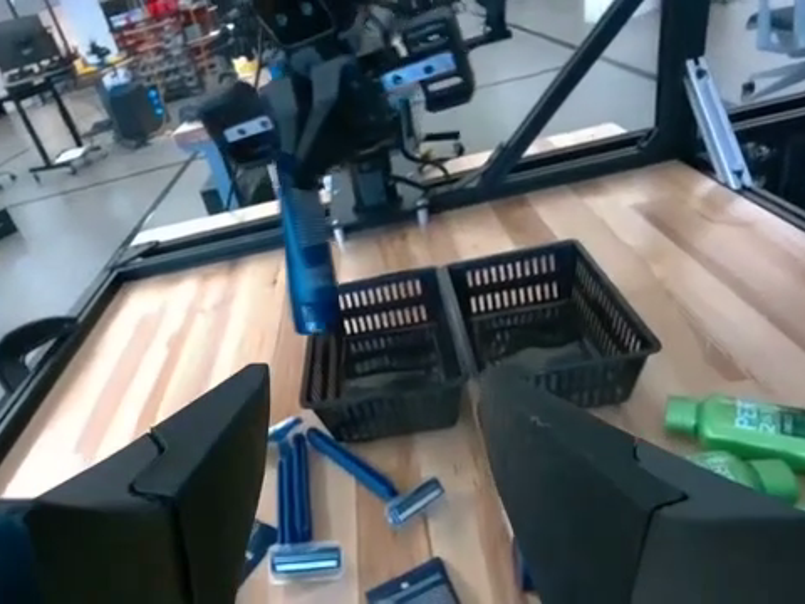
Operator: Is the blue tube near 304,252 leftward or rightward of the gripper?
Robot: left
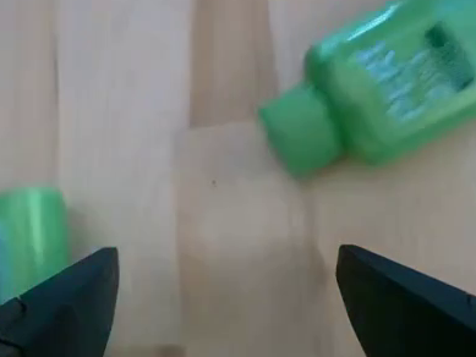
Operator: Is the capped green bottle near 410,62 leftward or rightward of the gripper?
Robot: right
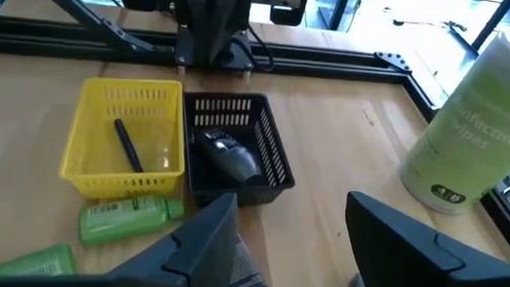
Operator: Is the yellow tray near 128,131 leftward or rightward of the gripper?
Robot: left
